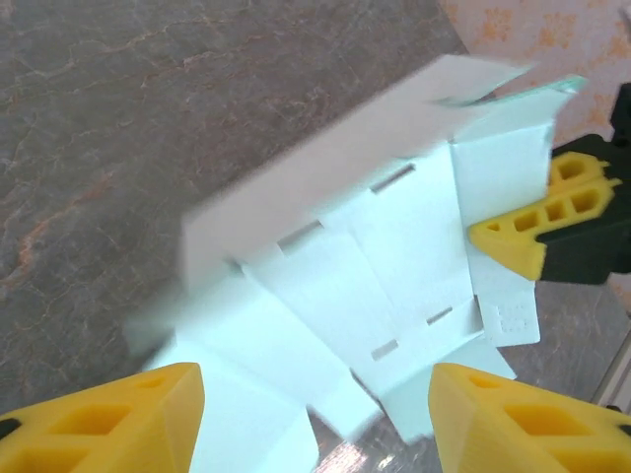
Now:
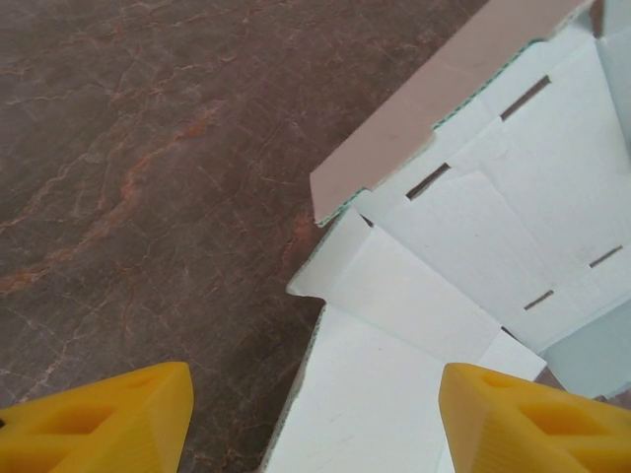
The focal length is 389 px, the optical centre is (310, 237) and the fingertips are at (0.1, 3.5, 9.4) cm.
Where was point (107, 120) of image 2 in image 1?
[4, 188]
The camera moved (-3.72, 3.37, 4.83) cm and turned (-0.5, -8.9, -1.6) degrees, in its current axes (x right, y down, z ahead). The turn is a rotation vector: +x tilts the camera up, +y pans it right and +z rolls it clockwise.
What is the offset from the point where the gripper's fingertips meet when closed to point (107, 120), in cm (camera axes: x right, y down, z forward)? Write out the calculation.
Same point in image 1: (4, 188)
Lens distortion: small
Corrected for the turn = (4, 188) rotated by (0.5, 8.9, 1.6) degrees = (93, 183)
Disparity in y = 183 − 120 = 63 px
Pixels from centre = 183 − 237 = -54 px
Depth = (focal length × move down − pixels from centre × move ahead) / disparity = (389 × 3.37 − (-54) × 4.83) / 63 = (1310.93 − (-260.82)) / 63 = 1571.75 / 63 = 24.9 cm
Right of the camera ≈ -13.1 cm
Down from the camera ≈ -7.6 cm
Offset = (right, down, depth) − fingertips = (-13.1, -7.6, 24.9) − (0.1, 3.5, 9.4) = (-13.2, -11.1, 15.5) cm
Between the fingers? no
